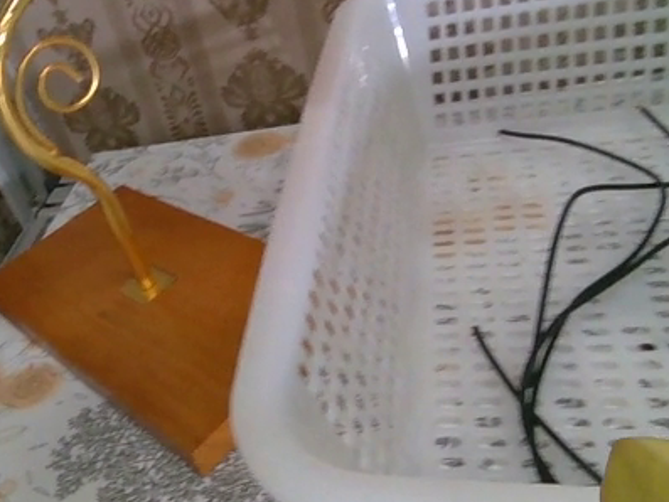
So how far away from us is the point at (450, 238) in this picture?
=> 0.367 m
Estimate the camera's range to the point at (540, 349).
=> 0.293 m
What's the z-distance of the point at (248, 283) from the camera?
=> 0.343 m
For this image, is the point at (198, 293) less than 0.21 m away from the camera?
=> nope
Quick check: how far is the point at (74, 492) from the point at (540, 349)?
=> 0.213 m
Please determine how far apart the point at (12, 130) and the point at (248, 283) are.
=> 0.138 m
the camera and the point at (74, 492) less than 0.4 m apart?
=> yep
